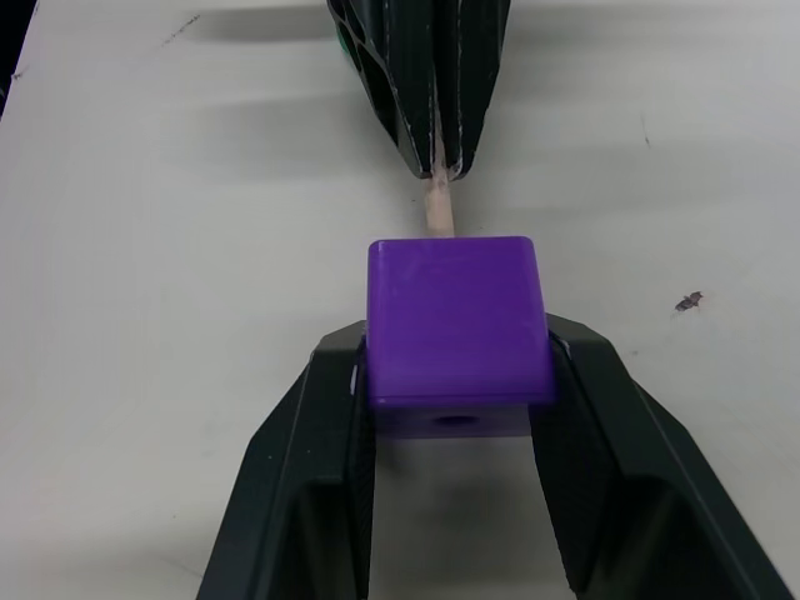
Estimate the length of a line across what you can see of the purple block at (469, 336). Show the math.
Real size: about 2.7 cm
Edges: (367, 340), (547, 334)
Apparent size = sqrt((547 - 367)^2 + (340 - 334)^2) = 180 px
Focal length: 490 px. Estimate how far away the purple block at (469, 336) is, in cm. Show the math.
Distance = focal length * real size / apparent size = 490 * 2.7 / 180 = 7.3 cm
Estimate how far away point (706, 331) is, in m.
0.107
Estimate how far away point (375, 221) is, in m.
0.114
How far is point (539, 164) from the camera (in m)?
0.118
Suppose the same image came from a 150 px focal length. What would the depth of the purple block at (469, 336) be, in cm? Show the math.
Distance = focal length * real size / apparent size = 150 * 2.7 / 180 = 2.2 cm
